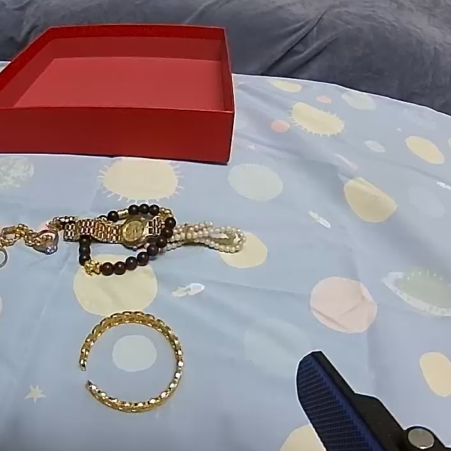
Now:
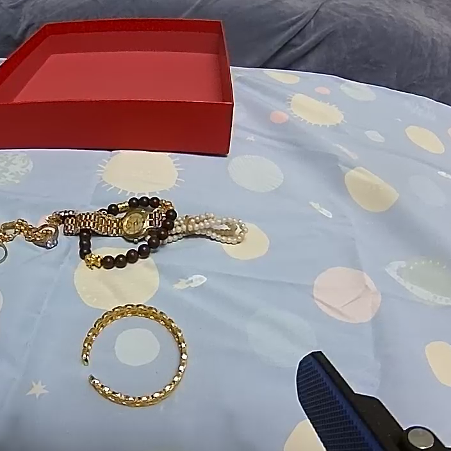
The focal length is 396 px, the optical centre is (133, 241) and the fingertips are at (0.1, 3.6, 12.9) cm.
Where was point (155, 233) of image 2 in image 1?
[154, 241]
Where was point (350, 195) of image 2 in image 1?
[349, 205]
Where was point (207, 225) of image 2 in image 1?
[206, 233]
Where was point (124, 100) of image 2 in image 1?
[126, 109]
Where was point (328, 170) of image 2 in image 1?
[328, 180]
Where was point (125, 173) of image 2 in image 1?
[125, 180]
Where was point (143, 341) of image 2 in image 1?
[140, 347]
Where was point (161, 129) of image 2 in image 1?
[163, 136]
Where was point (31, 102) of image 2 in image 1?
[34, 106]
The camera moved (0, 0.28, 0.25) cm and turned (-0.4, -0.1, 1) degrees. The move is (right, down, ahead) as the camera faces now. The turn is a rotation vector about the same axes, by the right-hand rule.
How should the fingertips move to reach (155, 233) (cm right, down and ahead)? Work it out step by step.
In image 1: (154, 241)
Lens distortion: small
Without the rotation = (154, 241) rotated by (0.4, 0.1, -1) degrees = (155, 238)
Disparity in y = 238 - 233 = 5 px, too small to triangulate
Estimated depth ≈ 25.6 cm
Right of the camera = (x - centre x) · depth / focal length = (155 - 133) · 25.6 / 396 = 1.4 cm
Down from the camera = (y - centre y) · depth / focal length = (233 - 241) · 25.6 / 396 = -0.5 cm
From the fingertips = (right, down, depth) - fingertips = (1.4, -0.5, 25.6) - (0.1, 3.6, 12.9) = (1.3, -4.1, 12.7) cm
Would the fingertips close on that exact spot? no
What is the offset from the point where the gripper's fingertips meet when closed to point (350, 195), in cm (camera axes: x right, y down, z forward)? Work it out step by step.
In image 1: (349, 205)
Lens distortion: too large to triangulate
Estimated depth ≈ 28.5 cm
Right of the camera ≈ 17.7 cm
Down from the camera ≈ -3.8 cm
From the fingertips = (right, down, depth) - fingertips = (17.7, -3.8, 28.5) - (0.1, 3.6, 12.9) = (17.6, -7.4, 15.6) cm
Would the fingertips close on that exact spot? no
